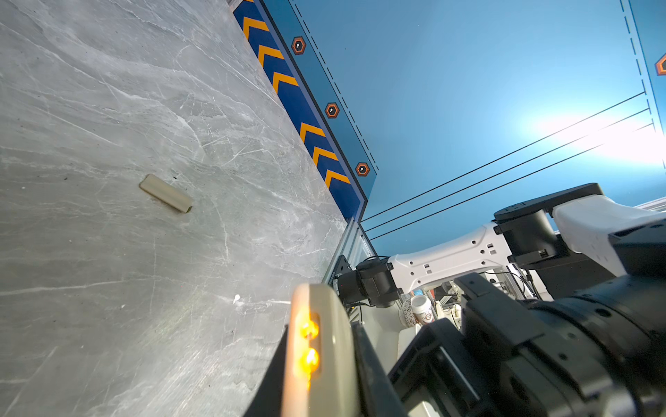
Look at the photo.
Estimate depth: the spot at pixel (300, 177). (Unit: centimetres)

60.6 centimetres.

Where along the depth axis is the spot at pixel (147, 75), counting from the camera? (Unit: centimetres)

33.7 centimetres.

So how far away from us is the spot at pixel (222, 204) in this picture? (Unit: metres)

0.364 metres.

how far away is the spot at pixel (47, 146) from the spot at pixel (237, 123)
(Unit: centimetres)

28.5 centimetres.

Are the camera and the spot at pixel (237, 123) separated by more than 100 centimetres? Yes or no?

No.

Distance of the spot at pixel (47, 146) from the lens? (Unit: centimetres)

21.8 centimetres.

